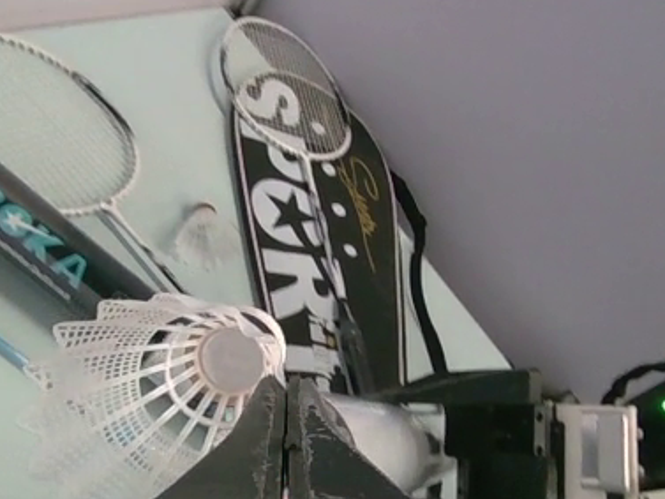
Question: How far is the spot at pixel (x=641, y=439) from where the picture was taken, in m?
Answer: 0.427 m.

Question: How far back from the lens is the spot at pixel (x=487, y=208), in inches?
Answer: 37.2 in.

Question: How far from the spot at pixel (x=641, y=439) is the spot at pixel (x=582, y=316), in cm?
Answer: 50.3 cm.

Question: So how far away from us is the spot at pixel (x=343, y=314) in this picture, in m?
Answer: 0.771 m.

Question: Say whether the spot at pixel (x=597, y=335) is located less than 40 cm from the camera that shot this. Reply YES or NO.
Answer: NO.

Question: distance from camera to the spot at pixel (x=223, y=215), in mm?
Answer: 772 mm.

